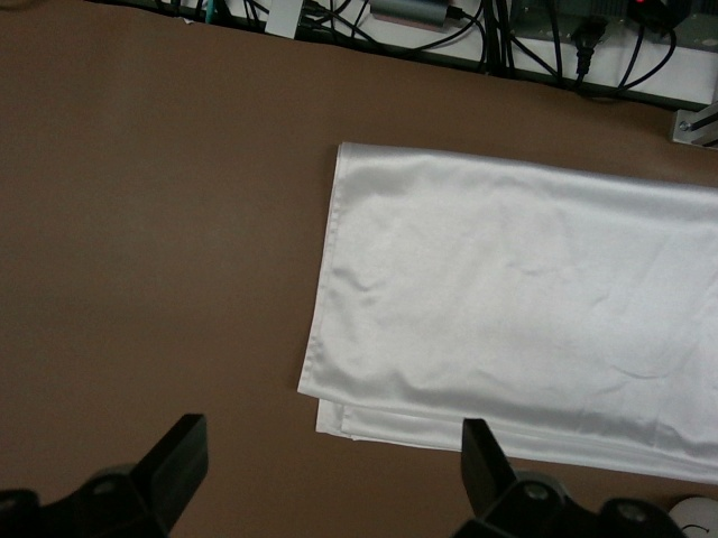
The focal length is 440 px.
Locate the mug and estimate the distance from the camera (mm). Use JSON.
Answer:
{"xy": [696, 512], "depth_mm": 502}

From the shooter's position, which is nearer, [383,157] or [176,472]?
[176,472]

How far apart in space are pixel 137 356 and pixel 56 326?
4.30 inches

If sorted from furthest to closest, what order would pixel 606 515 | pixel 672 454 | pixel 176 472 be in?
1. pixel 672 454
2. pixel 176 472
3. pixel 606 515

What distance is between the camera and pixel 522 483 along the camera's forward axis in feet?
0.36

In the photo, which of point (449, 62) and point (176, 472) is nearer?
point (176, 472)

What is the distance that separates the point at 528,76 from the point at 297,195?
0.33 meters

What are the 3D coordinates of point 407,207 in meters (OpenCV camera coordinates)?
(0.055, -0.081, 0.532)

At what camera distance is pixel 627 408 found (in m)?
0.52

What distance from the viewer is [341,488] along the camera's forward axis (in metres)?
0.53

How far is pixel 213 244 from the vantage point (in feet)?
1.77

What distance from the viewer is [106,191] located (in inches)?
21.37

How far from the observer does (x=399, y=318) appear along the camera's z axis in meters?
0.53

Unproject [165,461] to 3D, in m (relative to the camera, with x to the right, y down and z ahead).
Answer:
(-0.054, 0.052, 0.119)

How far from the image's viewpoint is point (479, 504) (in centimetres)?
12.4

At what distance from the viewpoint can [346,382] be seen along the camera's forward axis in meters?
0.52

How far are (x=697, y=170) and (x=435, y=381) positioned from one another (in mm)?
416

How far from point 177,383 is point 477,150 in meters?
0.47
